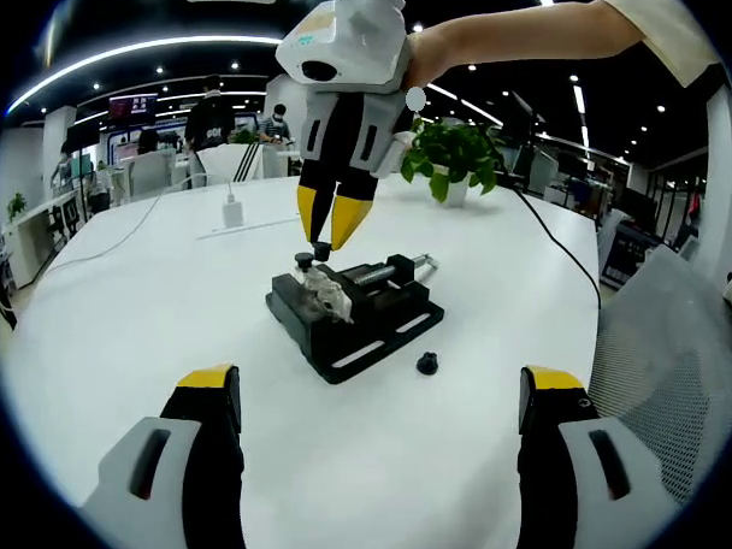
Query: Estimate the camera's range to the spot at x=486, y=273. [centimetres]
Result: Somewhere near 37.8 centimetres.
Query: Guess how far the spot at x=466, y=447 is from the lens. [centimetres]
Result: The depth is 13.8 centimetres.
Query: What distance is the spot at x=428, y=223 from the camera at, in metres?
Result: Looks like 0.592 metres.
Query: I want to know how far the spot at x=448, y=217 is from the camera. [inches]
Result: Roughly 26.1 inches from the viewpoint.
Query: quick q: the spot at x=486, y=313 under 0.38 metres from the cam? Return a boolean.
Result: true
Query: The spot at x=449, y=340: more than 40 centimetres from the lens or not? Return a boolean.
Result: false
